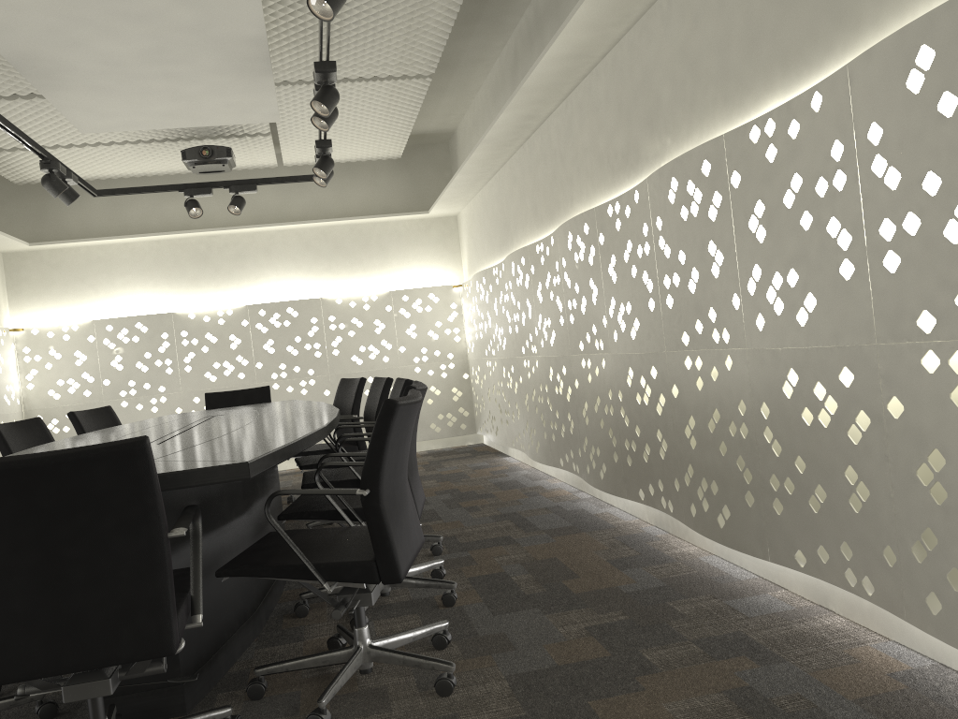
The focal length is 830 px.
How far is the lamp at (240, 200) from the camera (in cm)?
539.4
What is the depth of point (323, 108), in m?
3.584
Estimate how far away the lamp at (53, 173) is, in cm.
437.3
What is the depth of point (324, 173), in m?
4.744
